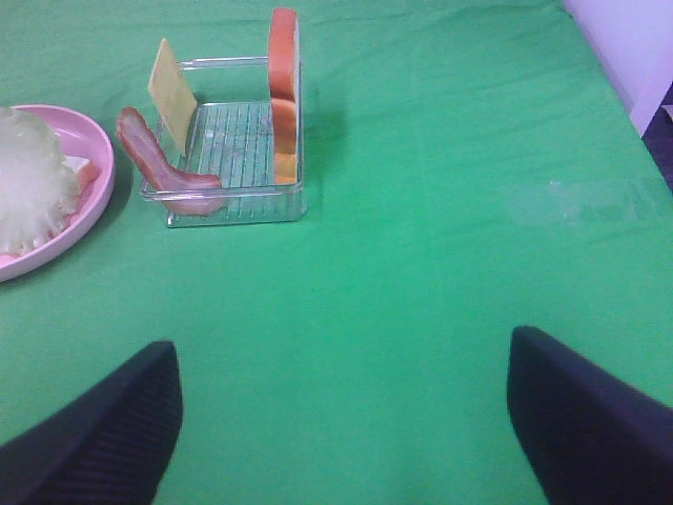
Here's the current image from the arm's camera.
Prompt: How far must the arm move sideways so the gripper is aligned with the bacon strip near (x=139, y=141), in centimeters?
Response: 15.2 centimeters left

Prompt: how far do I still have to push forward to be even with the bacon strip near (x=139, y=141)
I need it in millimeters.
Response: 326 millimeters

